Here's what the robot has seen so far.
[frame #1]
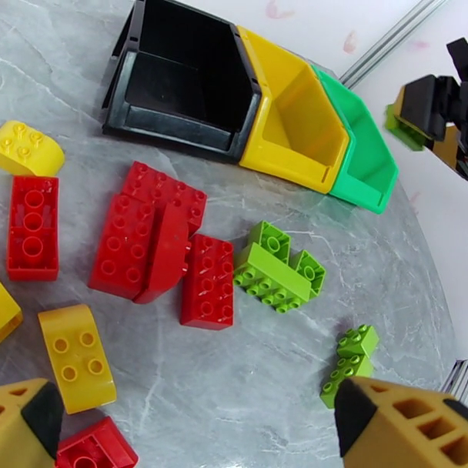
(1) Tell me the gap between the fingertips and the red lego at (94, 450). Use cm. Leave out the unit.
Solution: 10.4
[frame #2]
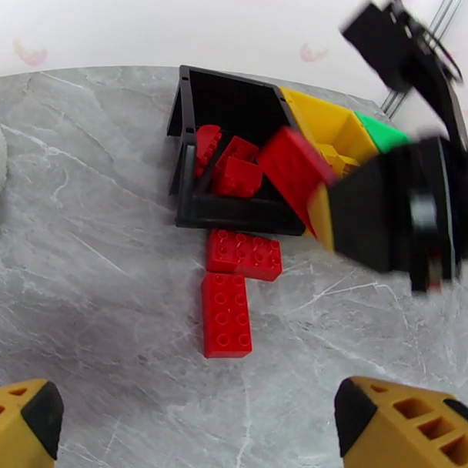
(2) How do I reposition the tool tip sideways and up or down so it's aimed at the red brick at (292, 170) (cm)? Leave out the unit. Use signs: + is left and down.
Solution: [-5.7, -3.4]
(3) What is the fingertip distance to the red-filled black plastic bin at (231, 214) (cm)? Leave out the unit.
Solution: 19.4
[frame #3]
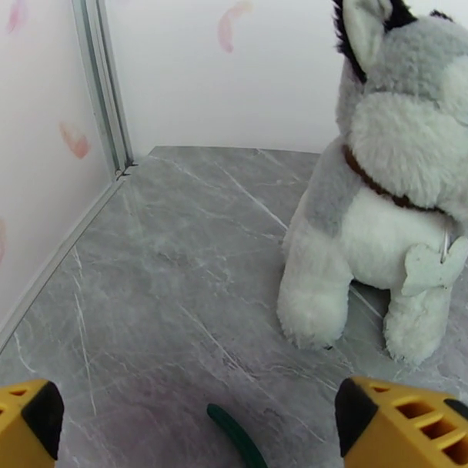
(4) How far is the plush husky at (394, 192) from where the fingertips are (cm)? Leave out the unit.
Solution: 12.5
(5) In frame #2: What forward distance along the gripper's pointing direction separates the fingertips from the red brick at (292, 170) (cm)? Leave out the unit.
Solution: 13.4
